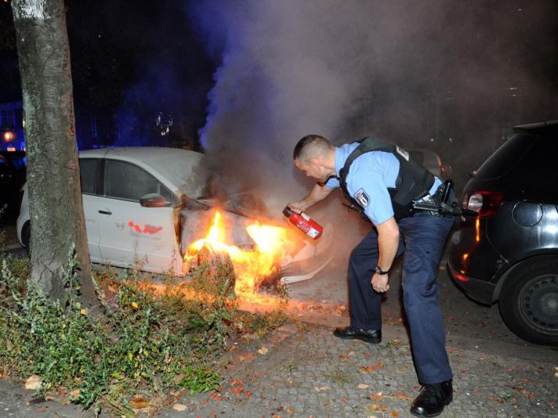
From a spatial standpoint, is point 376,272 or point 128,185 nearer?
point 376,272

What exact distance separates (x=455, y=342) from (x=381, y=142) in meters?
1.91

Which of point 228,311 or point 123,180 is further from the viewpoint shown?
point 123,180

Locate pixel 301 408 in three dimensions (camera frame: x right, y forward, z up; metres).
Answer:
(0.14, 3.09, -1.28)

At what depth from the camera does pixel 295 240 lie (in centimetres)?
506

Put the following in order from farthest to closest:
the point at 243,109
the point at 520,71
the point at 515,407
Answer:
the point at 520,71 → the point at 243,109 → the point at 515,407

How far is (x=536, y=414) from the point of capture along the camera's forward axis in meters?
3.02

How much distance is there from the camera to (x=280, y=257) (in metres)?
5.02

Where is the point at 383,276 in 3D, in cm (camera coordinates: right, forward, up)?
(72, 329, -46)

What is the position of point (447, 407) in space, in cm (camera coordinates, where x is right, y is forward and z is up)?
(110, 314, -130)

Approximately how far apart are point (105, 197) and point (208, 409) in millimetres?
3386

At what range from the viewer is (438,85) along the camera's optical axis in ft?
45.4

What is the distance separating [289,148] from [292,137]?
1.25 feet

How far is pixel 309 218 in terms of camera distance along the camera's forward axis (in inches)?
171

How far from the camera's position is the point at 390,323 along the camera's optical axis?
15.2 ft

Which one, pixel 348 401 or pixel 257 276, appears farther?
pixel 257 276

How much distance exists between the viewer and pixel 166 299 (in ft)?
14.3

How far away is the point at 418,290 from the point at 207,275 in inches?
93.3

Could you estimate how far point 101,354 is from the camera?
3133 millimetres

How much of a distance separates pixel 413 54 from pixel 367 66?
2.73m

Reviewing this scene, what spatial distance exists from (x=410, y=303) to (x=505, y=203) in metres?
1.47

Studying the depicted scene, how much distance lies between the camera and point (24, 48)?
3.79 meters

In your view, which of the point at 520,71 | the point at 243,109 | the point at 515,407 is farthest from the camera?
the point at 520,71
